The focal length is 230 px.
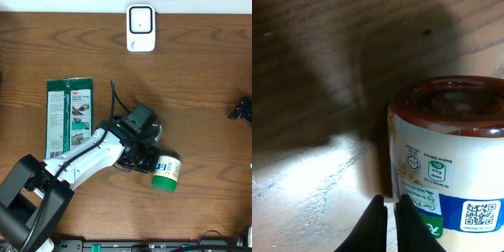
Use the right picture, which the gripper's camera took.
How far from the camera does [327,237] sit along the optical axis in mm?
134

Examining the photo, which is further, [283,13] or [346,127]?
[346,127]

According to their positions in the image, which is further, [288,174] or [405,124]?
[288,174]

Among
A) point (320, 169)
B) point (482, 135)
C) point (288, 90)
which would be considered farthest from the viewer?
point (320, 169)

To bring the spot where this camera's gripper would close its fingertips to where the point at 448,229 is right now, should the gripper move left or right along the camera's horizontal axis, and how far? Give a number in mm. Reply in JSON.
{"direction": "right", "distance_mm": 25}

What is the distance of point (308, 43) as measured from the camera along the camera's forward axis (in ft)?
0.301

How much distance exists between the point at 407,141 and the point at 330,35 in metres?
0.053

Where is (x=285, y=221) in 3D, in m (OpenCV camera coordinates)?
(-0.047, 0.049, 0.118)

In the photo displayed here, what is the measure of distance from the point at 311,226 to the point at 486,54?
143 mm

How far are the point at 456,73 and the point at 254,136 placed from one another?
0.356 feet

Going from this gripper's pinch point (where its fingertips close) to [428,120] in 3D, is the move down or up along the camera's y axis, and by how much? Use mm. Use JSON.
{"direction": "up", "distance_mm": 36}

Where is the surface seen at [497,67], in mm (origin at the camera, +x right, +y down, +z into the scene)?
(78, -38, 144)

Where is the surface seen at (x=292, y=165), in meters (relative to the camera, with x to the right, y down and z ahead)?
(-0.040, 0.018, 0.108)

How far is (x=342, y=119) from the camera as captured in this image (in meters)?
0.111

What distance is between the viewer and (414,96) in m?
0.103

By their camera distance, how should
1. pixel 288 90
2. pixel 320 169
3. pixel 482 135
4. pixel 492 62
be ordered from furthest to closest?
1. pixel 492 62
2. pixel 320 169
3. pixel 288 90
4. pixel 482 135

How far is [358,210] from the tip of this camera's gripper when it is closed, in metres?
0.048

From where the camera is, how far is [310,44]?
0.092m

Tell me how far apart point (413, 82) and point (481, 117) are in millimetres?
49

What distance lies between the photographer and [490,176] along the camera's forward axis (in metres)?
0.080

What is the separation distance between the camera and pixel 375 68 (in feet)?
0.355

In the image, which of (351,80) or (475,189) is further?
(351,80)

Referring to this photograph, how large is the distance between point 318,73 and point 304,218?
0.077 metres

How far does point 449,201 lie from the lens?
89 mm

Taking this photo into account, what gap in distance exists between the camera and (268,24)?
0.084 metres

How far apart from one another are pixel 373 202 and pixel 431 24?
0.088 m

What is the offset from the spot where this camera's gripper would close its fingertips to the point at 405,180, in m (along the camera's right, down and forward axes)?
(0.007, -0.010, 0.003)
